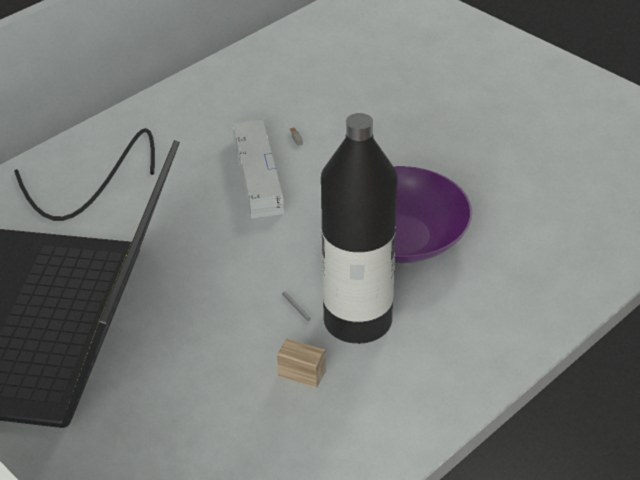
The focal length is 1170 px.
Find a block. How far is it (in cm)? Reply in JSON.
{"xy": [301, 363], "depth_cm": 138.1}
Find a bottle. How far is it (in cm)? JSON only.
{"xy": [358, 236], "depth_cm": 133.5}
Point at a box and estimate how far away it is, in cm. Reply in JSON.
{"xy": [258, 169], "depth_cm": 166.1}
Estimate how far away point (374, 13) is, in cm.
203.6
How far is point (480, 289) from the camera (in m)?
1.524
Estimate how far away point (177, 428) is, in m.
1.361
